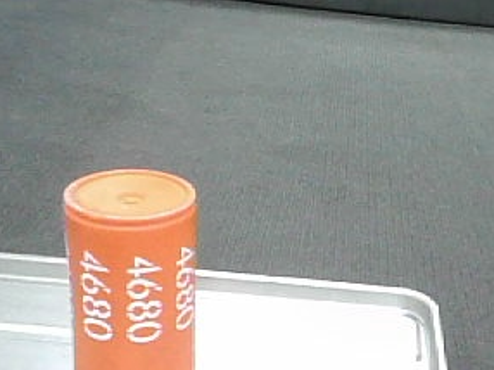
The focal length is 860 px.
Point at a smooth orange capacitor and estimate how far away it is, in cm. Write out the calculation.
Pixel: (130, 216)
Edge pixels: (71, 290), (194, 290)
Size in pixels = 194 - 71 = 123 px
Real size ≈ 4.2 cm
Depth = focal length * real size / size in pixels = 860 * 4.2 / 123 = 29.4 cm
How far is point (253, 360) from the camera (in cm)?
35.6
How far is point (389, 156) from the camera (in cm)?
59.2
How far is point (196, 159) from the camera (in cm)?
55.0
